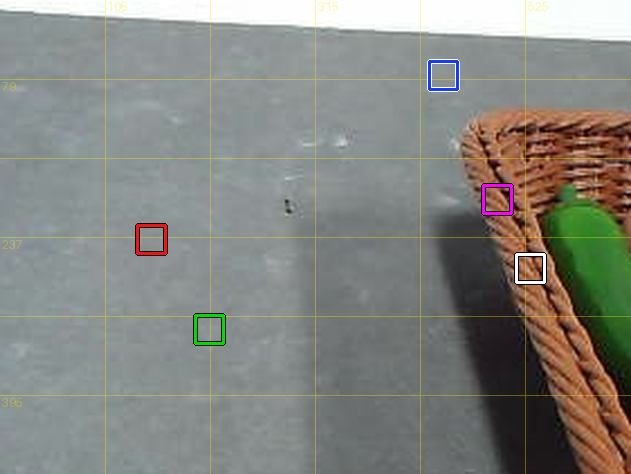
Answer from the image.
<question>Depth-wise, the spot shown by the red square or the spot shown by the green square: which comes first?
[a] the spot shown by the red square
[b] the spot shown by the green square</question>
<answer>[b]</answer>
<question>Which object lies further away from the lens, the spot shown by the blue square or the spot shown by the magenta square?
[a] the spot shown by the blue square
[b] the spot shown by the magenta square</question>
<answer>[a]</answer>
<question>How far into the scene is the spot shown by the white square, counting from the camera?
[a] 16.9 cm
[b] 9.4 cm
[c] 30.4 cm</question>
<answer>[c]</answer>
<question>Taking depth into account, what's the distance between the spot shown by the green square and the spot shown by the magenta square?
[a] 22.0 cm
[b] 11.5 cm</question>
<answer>[b]</answer>
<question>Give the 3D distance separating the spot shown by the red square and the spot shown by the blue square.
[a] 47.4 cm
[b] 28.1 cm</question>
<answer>[b]</answer>
